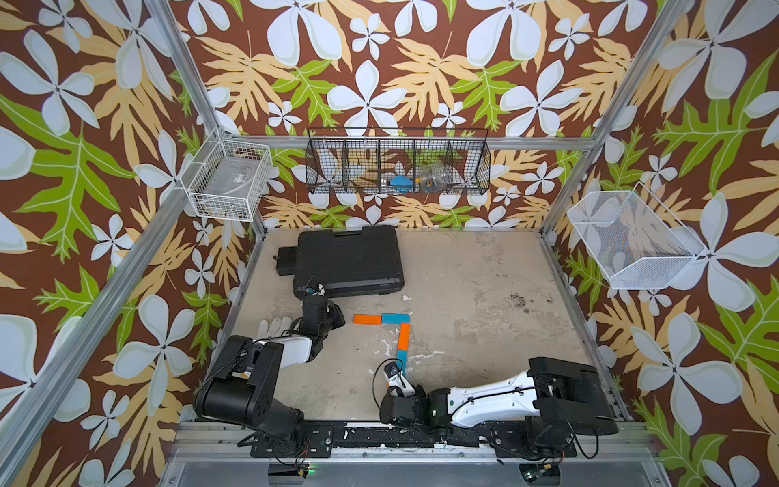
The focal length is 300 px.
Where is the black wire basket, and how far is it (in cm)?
(362, 160), 98.0 cm
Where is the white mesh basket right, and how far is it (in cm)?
(636, 244), 80.9 cm
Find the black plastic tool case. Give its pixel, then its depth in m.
(323, 264), 1.019 m
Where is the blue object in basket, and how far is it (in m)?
(400, 182), 0.960 m
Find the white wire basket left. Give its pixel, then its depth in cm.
(223, 179), 87.5 cm
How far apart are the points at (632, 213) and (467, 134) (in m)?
0.519
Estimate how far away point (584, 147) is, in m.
0.963
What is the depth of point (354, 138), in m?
0.927
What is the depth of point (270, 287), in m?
1.065
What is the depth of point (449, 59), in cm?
78.7
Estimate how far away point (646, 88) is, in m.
0.788
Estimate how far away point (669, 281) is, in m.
0.702
